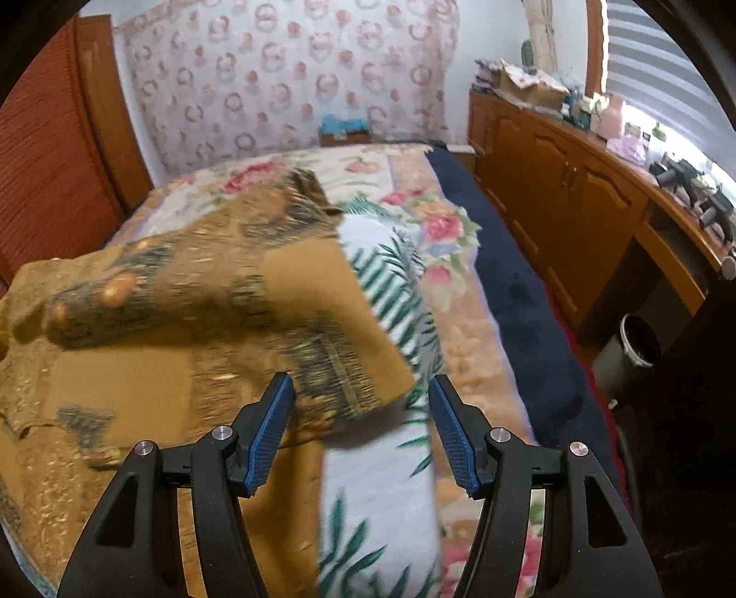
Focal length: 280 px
Could you estimate how far the surface at (196, 157) is from the camera? Reply in plain English. It's roughly 65.8 inches from the lens.
Say the depth of the white bedspread seen at (382, 482). Reply in plain English. Roughly 4.3 inches.
What is the depth value of the navy blanket seen at (519, 299)? Reply in plain English. The navy blanket seen at (519, 299) sits about 20.2 inches away.
Need depth of the glossy wooden cabinet seen at (562, 194) from the camera. Reply in plain English. 35.4 inches, roughly.
